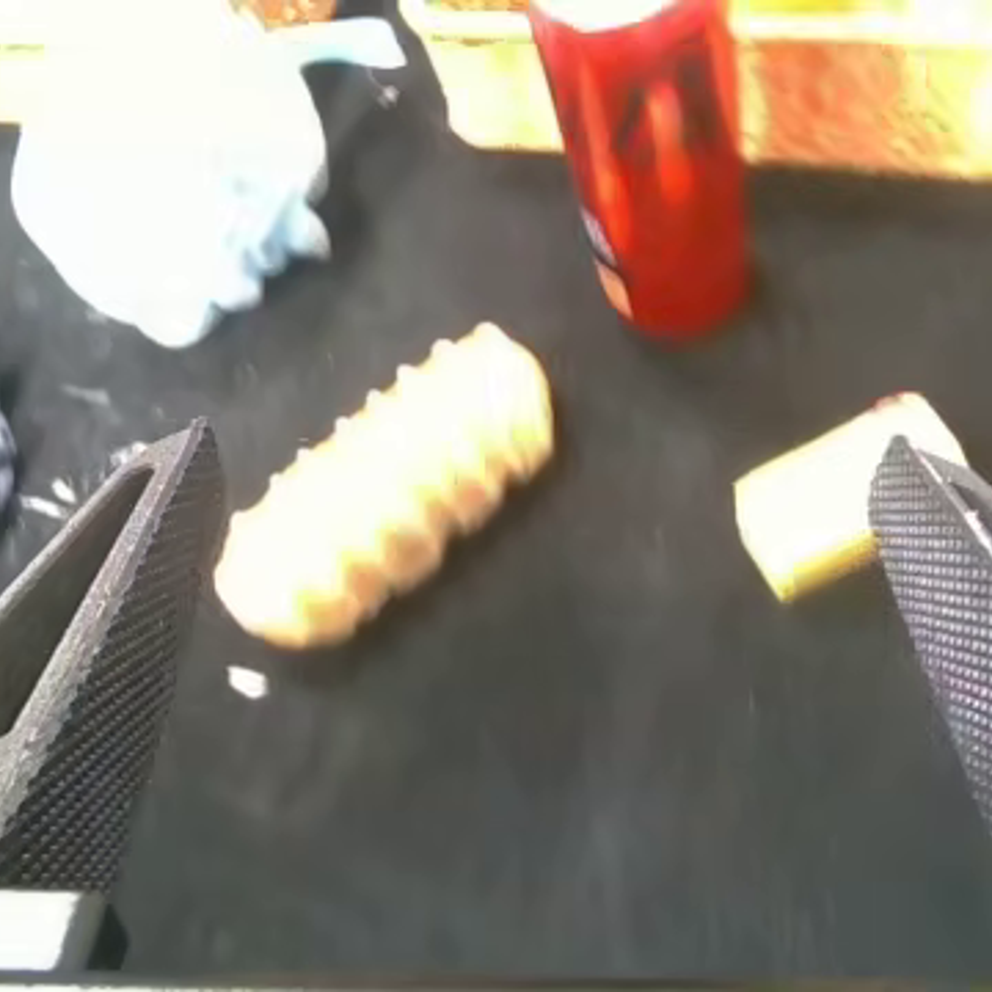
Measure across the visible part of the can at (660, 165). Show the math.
Real size ≈ 5.4 cm
Endpoints: (571, 172), (742, 160)
Apparent size = √((742 - 571)² + (172 - 160)²) = 171 px
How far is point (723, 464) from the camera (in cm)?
31.8
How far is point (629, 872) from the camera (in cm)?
27.1
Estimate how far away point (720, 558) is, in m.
0.301
